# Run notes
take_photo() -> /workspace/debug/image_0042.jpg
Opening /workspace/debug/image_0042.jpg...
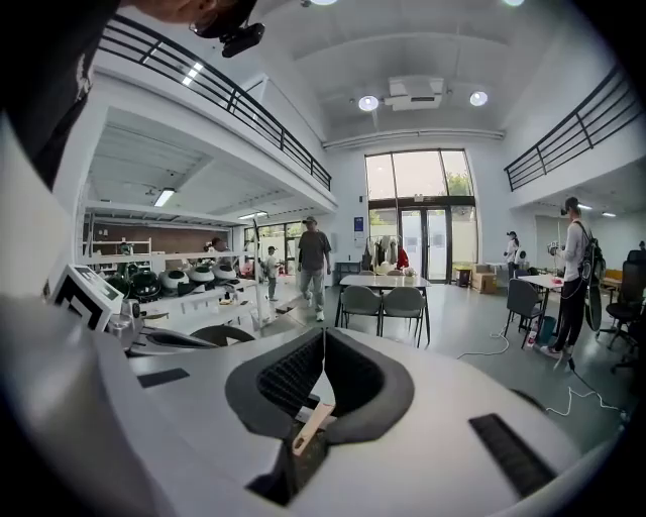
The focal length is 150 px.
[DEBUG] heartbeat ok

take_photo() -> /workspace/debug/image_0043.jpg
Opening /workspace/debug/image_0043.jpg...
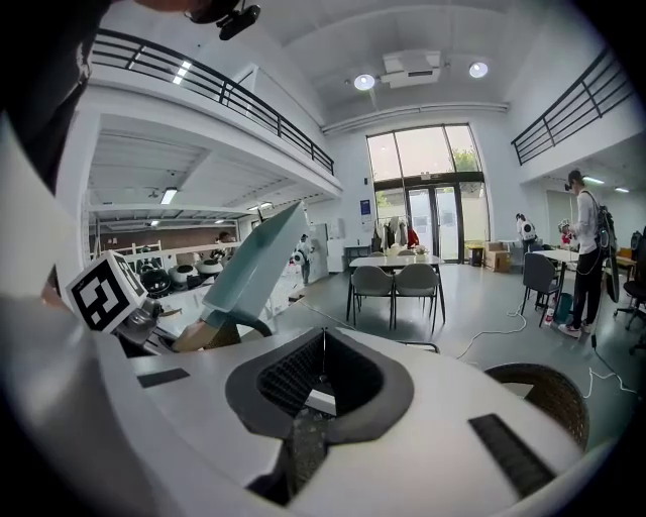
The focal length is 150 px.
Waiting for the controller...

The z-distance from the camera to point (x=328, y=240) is 4.93 meters.
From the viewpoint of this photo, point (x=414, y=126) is 3.70 meters away.
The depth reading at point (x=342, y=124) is 4.20 meters.
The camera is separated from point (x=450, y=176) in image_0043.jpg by 3.54 meters.
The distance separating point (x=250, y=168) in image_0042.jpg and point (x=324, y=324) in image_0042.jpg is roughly 2.69 meters.
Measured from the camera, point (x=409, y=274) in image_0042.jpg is 1.82 meters away.
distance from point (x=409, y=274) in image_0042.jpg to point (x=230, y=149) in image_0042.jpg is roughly 2.84 meters
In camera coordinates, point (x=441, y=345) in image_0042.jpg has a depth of 1.42 meters.
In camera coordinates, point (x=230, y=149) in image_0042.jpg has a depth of 1.55 meters.
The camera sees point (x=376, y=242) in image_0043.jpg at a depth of 4.46 meters.
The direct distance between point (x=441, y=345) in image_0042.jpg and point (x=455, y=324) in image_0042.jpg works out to 0.75 meters.
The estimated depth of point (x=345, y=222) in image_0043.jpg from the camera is 4.97 meters.
